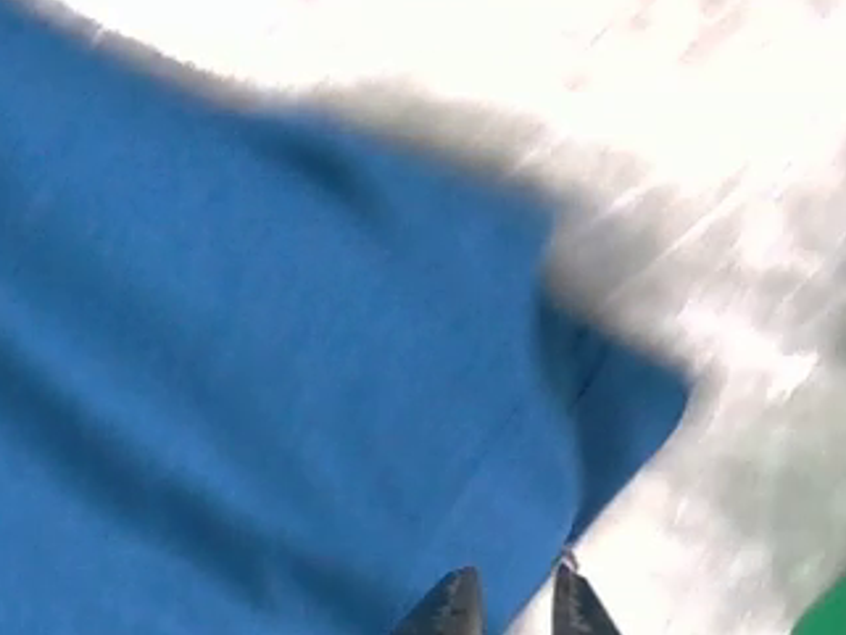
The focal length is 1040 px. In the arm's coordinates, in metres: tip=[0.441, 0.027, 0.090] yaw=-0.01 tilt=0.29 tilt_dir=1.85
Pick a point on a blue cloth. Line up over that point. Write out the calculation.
Blue cloth: at (112, 391)
Where the gripper would land: (558, 359)
Offset right in the picture ≈ -0.095 m
Offset up in the picture ≈ -0.010 m
Picture right, in the arm's axes = (cos(yaw), sin(yaw)) = (cos(-0.01), sin(-0.01)) = (1.000, -0.010)
Picture up, in the arm's axes = (-sin(yaw), cos(yaw)) = (0.010, 1.000)
Move = offset right * picture right + offset up * picture up = -0.095 * (1.000, -0.010) + (-0.010) * (0.010, 1.000) = (-0.095, -0.009) m
Target = tip + move = (0.441, 0.027) + (-0.095, -0.009) = (0.346, 0.018) m
Distance to move = sqrt((-0.095)^2 + (-0.009)^2) = 0.095 m
Lined up already (within 0.02 m)? 0.095 >= 0.02, so no
